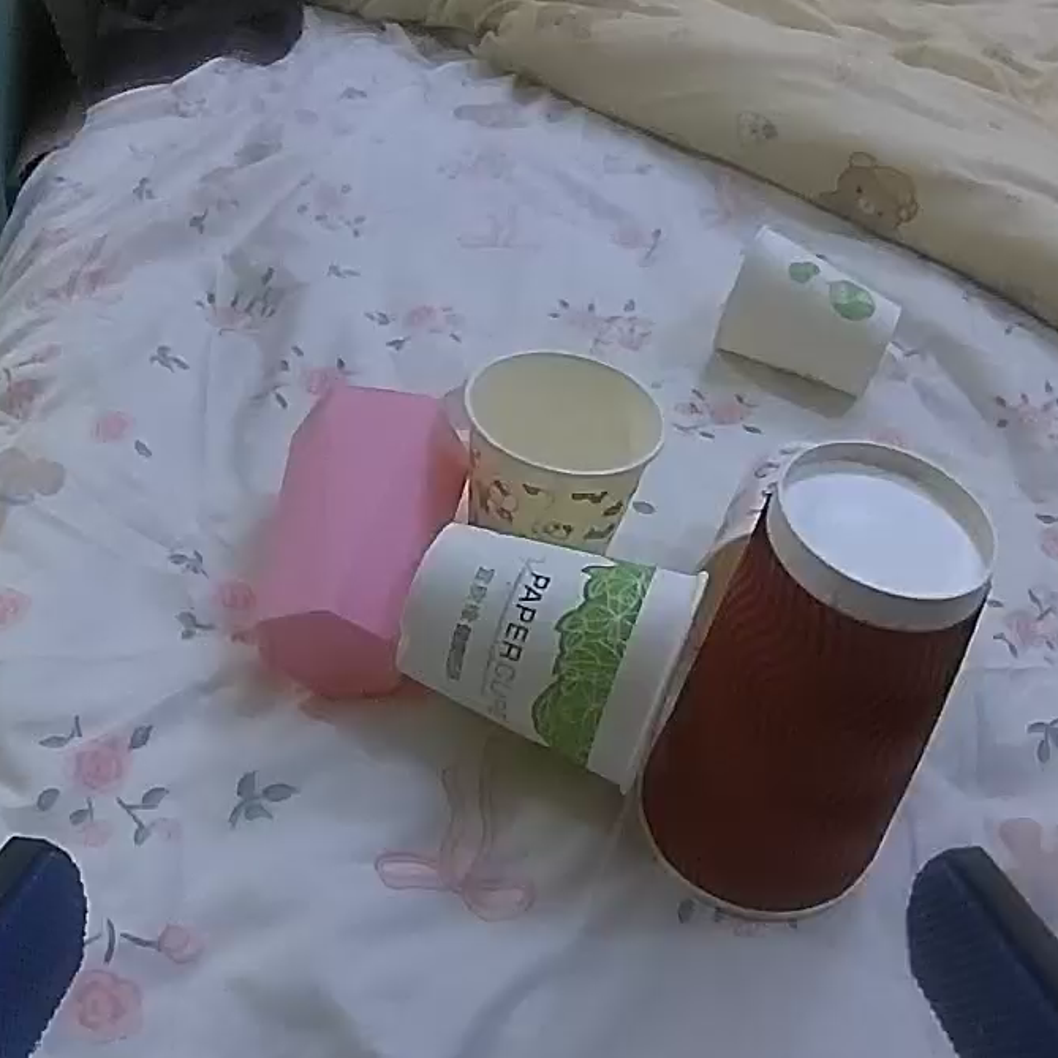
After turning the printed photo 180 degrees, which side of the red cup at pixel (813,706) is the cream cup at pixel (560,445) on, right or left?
Right
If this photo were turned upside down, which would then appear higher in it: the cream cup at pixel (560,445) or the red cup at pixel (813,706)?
The red cup
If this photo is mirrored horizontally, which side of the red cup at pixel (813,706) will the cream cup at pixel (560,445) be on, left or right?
Right
